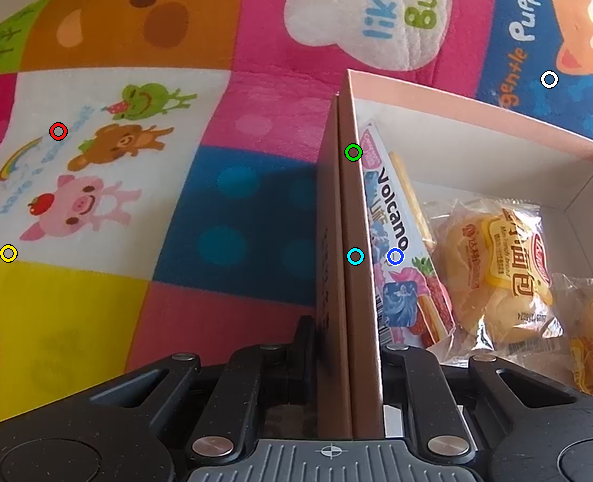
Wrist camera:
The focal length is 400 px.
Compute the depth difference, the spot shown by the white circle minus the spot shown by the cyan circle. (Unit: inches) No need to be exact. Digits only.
6
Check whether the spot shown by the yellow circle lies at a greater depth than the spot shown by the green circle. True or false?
True.
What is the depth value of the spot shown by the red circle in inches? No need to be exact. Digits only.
10
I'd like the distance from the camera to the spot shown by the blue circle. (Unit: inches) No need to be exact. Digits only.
6
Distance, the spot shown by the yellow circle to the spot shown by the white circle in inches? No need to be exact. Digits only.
16
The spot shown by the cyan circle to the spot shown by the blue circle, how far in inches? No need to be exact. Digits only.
2
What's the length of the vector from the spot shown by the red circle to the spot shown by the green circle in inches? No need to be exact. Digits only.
10
